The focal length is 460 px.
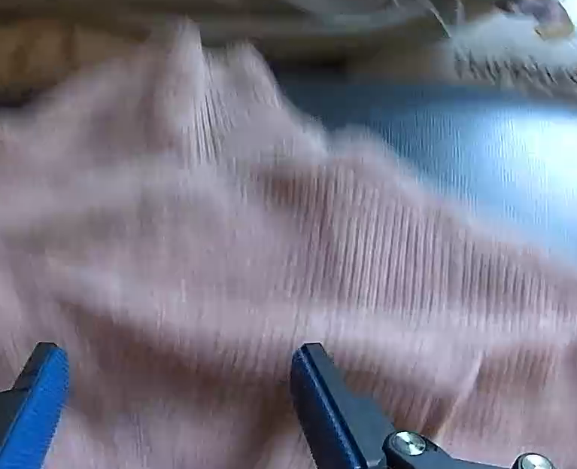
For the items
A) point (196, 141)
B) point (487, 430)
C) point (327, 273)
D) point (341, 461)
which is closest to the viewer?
point (341, 461)

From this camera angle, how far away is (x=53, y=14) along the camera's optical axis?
1.864 ft

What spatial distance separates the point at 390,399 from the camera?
13.8 centimetres

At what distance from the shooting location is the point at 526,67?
1.476ft

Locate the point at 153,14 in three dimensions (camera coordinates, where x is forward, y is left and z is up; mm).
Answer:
(523, 159, 279)

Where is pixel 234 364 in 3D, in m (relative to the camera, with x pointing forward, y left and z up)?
(0.144, 0.016, -0.042)

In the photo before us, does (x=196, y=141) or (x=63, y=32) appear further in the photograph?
(x=63, y=32)

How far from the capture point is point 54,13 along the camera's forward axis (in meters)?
0.567

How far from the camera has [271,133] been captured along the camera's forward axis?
0.733 feet

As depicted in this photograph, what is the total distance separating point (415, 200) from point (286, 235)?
58 mm

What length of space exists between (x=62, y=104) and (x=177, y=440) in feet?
0.716

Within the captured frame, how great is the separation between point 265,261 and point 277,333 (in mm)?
38

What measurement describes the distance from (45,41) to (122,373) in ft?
1.899

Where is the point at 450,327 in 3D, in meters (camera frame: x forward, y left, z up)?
(0.159, -0.059, -0.032)

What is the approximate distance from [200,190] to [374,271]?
0.280 feet

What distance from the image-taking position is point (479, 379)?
142 mm

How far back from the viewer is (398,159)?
0.786 ft

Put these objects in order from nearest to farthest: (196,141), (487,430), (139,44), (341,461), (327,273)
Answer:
(341,461)
(487,430)
(327,273)
(196,141)
(139,44)

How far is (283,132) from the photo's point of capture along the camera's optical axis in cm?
22.3

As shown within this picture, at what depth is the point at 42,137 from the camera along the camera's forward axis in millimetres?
243

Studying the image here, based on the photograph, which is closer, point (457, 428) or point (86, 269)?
point (457, 428)

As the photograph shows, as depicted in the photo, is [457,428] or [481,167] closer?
[457,428]

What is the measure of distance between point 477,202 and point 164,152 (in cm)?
15.7
